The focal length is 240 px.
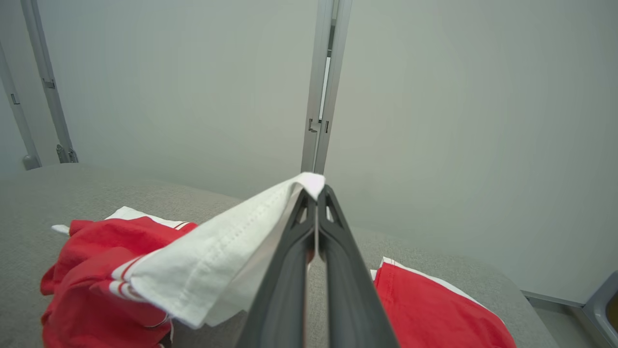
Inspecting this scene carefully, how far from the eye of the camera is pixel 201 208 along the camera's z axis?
1.392 feet

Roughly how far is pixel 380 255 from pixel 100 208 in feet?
1.555

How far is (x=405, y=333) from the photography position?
23.3 centimetres

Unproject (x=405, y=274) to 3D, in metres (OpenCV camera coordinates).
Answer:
(0.126, 0.135, 0.311)

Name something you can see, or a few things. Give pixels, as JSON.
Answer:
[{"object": "metal post", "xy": [323, 96]}]

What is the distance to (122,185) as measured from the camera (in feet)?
1.525

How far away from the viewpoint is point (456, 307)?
10.46 inches

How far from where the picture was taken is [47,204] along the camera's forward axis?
0.380 metres

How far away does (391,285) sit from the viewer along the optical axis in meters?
0.293

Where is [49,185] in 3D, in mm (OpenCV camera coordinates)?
(-492, 27, 429)

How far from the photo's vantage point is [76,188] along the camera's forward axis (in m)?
0.431

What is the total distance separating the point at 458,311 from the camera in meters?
0.260
